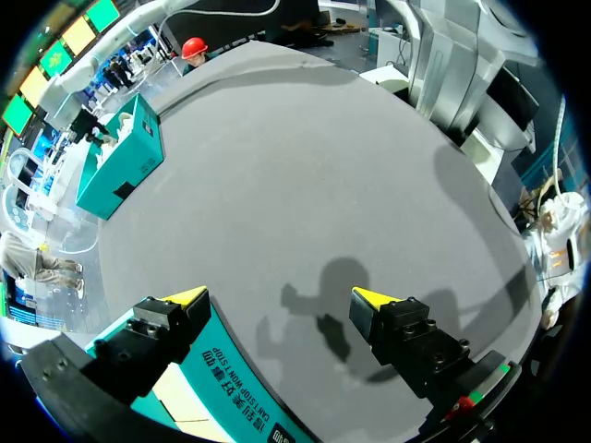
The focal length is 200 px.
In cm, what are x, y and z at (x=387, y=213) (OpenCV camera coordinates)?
(16.2, -1.2, 29.3)

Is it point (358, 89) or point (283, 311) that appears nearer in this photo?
point (283, 311)

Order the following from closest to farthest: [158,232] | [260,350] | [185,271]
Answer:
[260,350] < [185,271] < [158,232]

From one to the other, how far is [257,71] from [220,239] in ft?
1.922

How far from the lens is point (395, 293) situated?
24.9 centimetres

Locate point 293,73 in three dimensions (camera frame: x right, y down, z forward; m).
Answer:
(0.013, -0.460, 0.482)

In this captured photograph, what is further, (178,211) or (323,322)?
(178,211)

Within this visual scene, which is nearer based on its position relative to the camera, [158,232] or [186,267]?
[186,267]

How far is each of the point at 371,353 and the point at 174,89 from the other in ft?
3.730

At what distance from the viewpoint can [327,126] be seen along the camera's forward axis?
0.376m

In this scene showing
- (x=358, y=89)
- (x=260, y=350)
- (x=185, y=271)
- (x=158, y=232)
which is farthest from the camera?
(x=358, y=89)

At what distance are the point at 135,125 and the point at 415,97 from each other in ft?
3.253

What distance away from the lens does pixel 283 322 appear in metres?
0.266

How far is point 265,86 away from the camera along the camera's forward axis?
47.6 centimetres

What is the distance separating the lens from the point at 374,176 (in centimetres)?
31.9

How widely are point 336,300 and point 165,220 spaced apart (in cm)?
37.7

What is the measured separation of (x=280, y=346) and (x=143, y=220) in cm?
41.8

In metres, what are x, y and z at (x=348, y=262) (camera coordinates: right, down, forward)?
(0.089, 0.063, 0.280)

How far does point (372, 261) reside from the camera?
273mm

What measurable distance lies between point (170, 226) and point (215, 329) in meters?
0.238

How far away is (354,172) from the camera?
1.080ft

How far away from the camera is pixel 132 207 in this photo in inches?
16.23

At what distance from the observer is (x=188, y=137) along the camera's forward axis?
0.454 m
